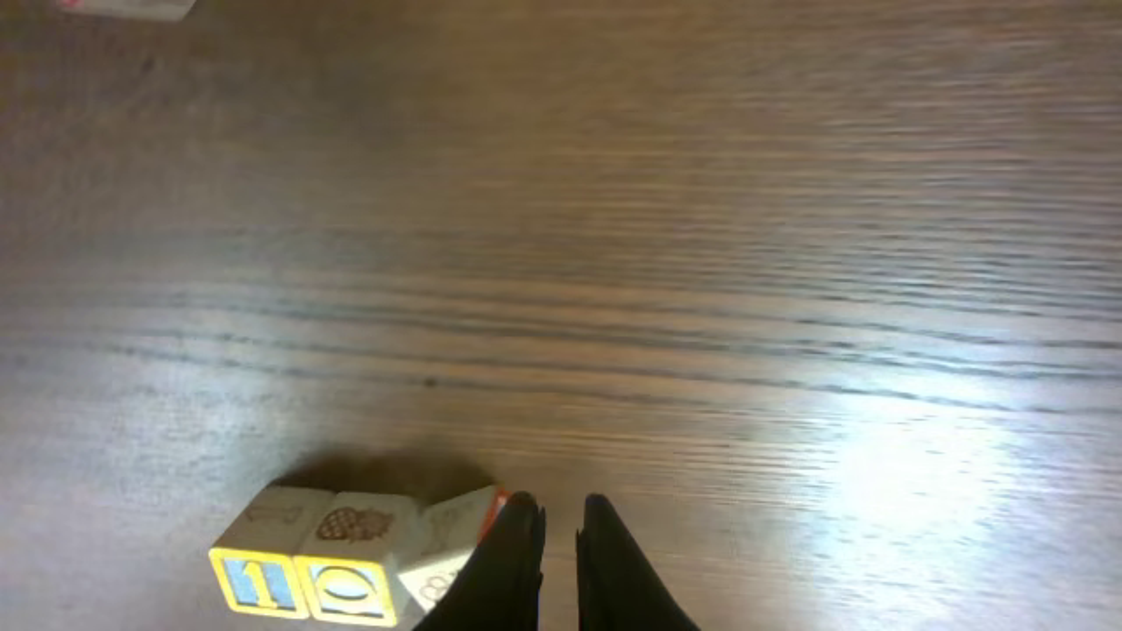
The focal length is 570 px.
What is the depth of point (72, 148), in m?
0.170
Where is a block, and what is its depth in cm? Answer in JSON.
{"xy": [347, 560], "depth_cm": 17.9}
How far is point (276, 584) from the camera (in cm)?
18.9
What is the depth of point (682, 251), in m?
0.157
